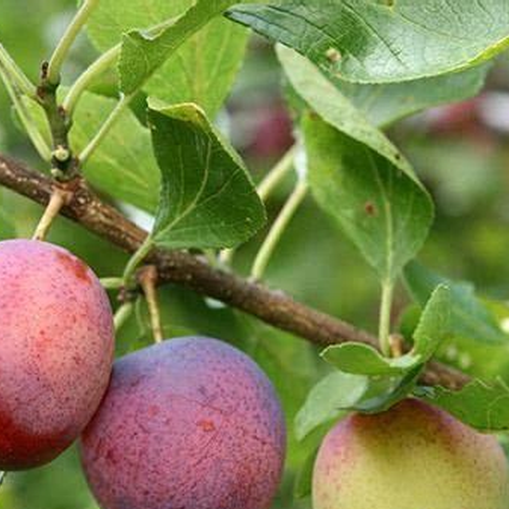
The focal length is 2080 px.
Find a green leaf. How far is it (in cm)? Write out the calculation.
Pixel: (358, 174)
Edge pixels: (283, 47), (407, 262)
Size in the image = sqrt((407 - 283)^2 + (262 - 47)^2) = 248 px
Physical size: about 5.3 cm
Distance from the camera = focal length * physical size / size in the image = 2080 * 5.3 / 248 = 44.5 cm
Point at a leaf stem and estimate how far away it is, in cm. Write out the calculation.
Pixel: (278, 230)
Edge pixels: (252, 278), (305, 180)
Size in the image = sqrt((305 - 252)^2 + (278 - 180)^2) = 111 px
Physical size: about 2.5 cm
Distance from the camera = focal length * physical size / size in the image = 2080 * 2.5 / 111 = 46.8 cm
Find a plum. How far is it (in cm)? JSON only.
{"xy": [3, 352], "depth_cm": 37.5}
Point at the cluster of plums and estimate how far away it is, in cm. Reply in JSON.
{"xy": [180, 426], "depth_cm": 39.6}
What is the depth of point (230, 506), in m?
0.40
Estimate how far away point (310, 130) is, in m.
0.44
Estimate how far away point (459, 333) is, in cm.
47.3
